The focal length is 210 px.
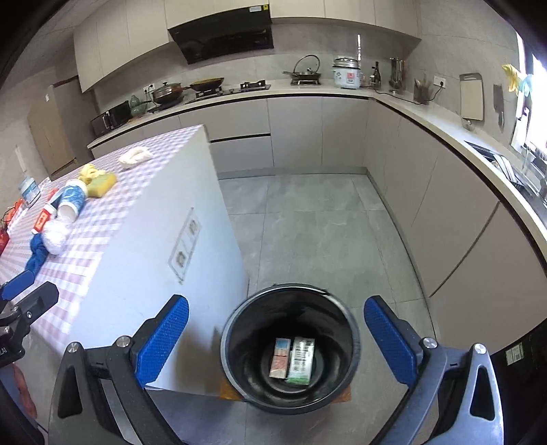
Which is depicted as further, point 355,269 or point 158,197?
point 355,269

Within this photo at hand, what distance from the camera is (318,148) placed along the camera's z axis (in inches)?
65.72

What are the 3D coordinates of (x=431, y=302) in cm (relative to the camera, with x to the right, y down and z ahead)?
(82.9, 35.2, 84.6)

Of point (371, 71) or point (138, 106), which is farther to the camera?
point (138, 106)

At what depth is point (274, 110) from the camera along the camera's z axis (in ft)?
4.692

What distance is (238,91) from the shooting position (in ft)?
4.664

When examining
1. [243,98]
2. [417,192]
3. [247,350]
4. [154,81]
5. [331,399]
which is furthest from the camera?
[154,81]

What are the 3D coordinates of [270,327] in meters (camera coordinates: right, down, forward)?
(-0.010, 0.212, 0.458)

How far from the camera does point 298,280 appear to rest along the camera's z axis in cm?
114.4

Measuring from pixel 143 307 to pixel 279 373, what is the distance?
0.337m

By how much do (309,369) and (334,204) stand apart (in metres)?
1.327

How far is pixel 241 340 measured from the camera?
0.378m

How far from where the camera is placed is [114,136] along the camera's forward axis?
4.907 ft

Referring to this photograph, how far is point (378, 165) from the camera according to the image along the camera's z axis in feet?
4.775

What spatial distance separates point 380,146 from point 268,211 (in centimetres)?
100.7

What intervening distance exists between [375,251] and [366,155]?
3.130ft

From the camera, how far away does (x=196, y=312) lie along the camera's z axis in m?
0.511

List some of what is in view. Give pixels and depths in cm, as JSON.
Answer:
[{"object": "round black bin", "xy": [352, 346], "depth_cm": 29.9}]
